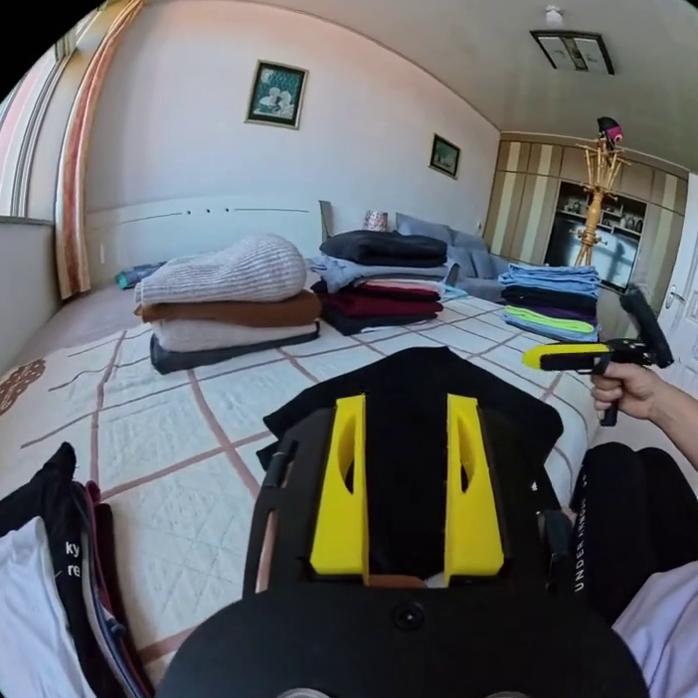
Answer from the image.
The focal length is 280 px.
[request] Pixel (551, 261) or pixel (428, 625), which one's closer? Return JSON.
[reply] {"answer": "pixel (428, 625)"}
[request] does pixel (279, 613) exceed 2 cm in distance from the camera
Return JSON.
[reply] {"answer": true}
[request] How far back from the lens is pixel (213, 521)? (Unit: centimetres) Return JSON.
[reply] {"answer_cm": 25.5}
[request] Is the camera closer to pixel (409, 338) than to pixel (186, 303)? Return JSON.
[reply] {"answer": false}
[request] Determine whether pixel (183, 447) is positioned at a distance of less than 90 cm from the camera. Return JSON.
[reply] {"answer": true}
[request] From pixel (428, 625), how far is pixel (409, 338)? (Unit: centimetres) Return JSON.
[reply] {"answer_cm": 82.2}
